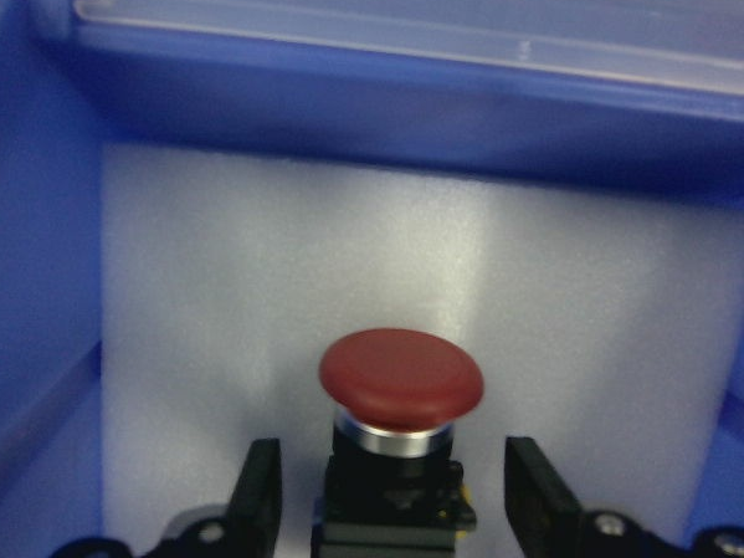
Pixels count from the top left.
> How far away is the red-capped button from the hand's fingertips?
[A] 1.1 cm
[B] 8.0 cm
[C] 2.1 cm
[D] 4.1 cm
D
